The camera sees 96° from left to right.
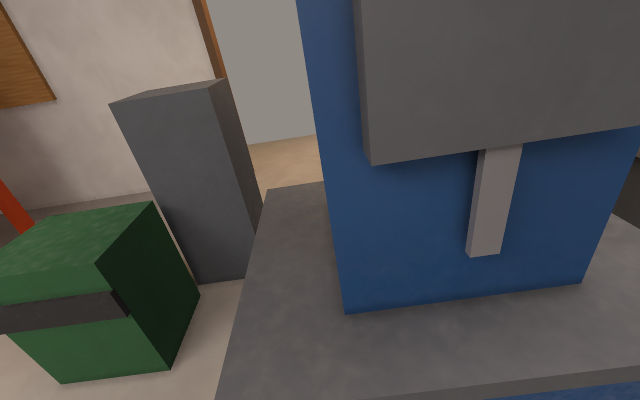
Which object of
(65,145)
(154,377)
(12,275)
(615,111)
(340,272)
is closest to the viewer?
(615,111)

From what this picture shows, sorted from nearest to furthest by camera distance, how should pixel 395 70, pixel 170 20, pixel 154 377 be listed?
pixel 395 70 → pixel 154 377 → pixel 170 20

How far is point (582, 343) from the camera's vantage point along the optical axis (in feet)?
1.970

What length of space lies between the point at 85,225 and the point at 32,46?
8.842ft

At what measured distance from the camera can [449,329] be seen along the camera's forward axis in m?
0.669

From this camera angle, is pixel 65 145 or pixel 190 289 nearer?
pixel 190 289

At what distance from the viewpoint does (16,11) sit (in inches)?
104.83

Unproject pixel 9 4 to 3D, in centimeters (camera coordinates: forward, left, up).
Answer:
(263.5, 284.7, 179.2)

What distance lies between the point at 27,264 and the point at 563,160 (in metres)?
1.832

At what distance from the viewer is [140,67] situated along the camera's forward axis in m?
2.935

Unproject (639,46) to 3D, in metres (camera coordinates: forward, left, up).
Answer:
(0.390, -0.434, 0.208)

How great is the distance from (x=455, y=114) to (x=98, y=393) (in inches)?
78.89

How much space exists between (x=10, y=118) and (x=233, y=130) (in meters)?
3.224

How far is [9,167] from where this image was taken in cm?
339.9

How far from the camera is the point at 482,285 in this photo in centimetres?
71.2

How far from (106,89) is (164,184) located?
222.7cm

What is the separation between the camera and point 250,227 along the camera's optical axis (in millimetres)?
1801

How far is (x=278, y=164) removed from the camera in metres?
3.773

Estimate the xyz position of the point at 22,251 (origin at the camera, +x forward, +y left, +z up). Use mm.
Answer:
(1292, 1337, -231)

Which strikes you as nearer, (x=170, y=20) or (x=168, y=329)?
(x=168, y=329)

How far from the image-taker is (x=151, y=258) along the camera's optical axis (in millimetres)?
1483

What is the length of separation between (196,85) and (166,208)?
72.9cm

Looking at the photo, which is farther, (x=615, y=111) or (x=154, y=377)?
(x=154, y=377)
